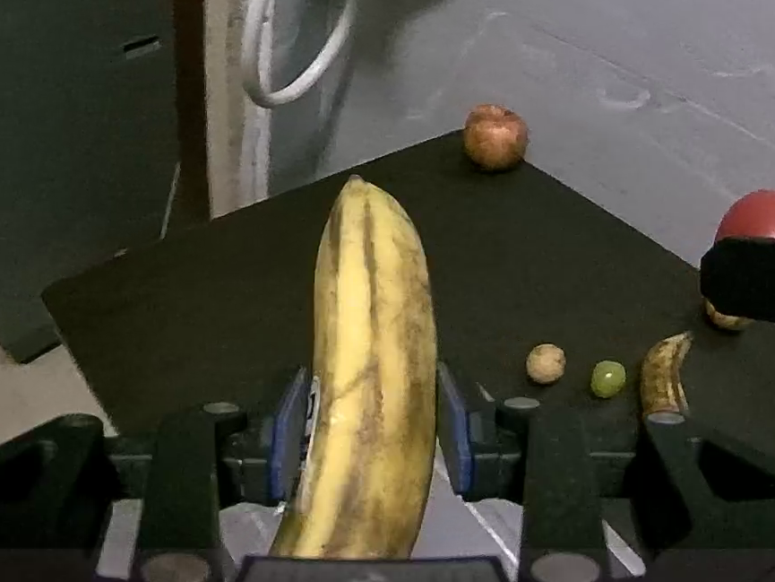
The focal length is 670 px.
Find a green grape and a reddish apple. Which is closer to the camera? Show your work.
Green grape: at (608, 377), depth ≈ 43.2 cm
Reddish apple: at (495, 135), depth ≈ 63.6 cm
Depths: 43.2 < 63.6
Closer: green grape
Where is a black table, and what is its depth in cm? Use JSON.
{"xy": [544, 241], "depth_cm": 58.2}
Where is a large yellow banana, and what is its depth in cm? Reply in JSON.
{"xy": [374, 367], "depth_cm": 14.1}
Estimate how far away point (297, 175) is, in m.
0.98
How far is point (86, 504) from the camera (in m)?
0.08
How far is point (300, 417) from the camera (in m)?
0.13
